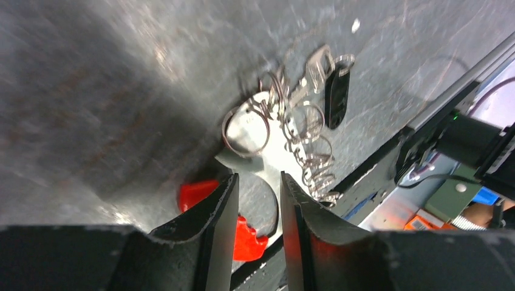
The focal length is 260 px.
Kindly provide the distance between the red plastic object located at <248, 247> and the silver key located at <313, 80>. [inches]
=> 4.9 in
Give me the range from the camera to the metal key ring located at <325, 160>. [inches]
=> 8.4 in
